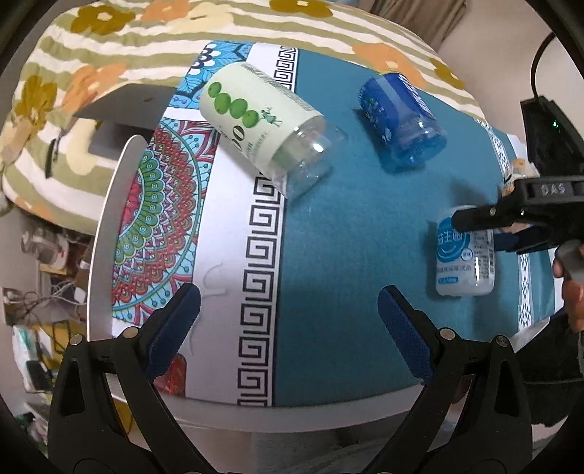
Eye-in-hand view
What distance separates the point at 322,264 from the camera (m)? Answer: About 0.17 m
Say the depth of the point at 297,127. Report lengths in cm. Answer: About 13 cm
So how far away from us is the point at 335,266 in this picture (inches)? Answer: About 7 in
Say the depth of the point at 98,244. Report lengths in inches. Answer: About 4 in
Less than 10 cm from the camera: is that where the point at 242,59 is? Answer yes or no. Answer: No
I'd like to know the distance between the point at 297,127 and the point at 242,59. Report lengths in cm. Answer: About 18 cm
